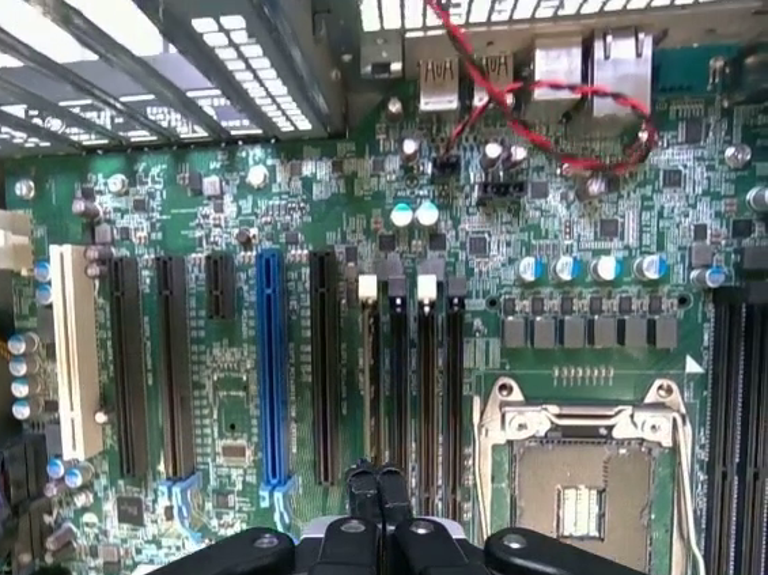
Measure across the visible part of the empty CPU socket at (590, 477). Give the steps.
Physical size ≈ 7.3 cm
Edges: (475, 472), (679, 482)
Size in pixels = √((679 - 475)² + (482 - 472)²) = 204 px
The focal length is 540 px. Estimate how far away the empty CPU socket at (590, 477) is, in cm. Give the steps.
Distance = focal length · physical size / size in pixels = 540 · 7.3 / 204 = 19.3 cm
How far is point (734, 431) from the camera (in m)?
0.188
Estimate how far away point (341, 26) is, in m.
0.156
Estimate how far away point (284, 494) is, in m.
0.204
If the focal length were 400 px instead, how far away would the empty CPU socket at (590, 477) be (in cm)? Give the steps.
Distance = focal length · physical size / size in pixels = 400 · 7.3 / 204 = 14.3 cm
